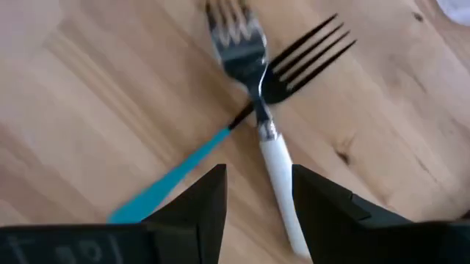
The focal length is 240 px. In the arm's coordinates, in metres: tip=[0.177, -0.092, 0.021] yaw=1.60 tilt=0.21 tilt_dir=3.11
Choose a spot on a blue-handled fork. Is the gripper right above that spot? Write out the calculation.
Blue-handled fork: pixel (177, 174)
Spot straight below the gripper: (256, 154)
Error right in the image ≈ -0.047 m
Error up in the image ≈ -0.012 m
Image right, in the arm's axes = (cos(yaw), sin(yaw)) = (cos(1.60), sin(1.60)) = (-0.029, 1.000)
Image up, in the arm's axes = (-sin(yaw), cos(yaw)) = (-1.000, -0.029)
Move = error right × image right + error up × image up = -0.047 × (-0.029, 1.000) + (-0.012) × (-1.000, -0.029) = (0.013, -0.047) m
New position = tip + move = (0.177, -0.092) + (0.013, -0.047) = (0.190, -0.139) m
Length of the move = √(0.013² + (-0.047)²) = 0.049 m
Lined up (within 0.02 m)? 0.049 ≥ 0.02, so no
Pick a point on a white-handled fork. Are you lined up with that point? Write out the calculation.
White-handled fork: pixel (277, 157)
Spot straight below the gripper: (256, 154)
Error right in the image ≈ 0.011 m
Error up in the image ≈ 0.000 m
Image right, in the arm's axes = (cos(yaw), sin(yaw)) = (cos(1.60), sin(1.60)) = (-0.029, 1.000)
Image up, in the arm's axes = (-sin(yaw), cos(yaw)) = (-1.000, -0.029)
Move = error right × image right + error up × image up = 0.011 × (-0.029, 1.000) + 0.000 × (-1.000, -0.029) = (0.000, 0.011) m
New position = tip + move = (0.177, -0.092) + (0.000, 0.011) = (0.177, -0.081) m
Length of the move = √(0.000² + 0.011²) = 0.011 m
Lined up (within 0.02 m)? 0.011 < 0.02, so yes
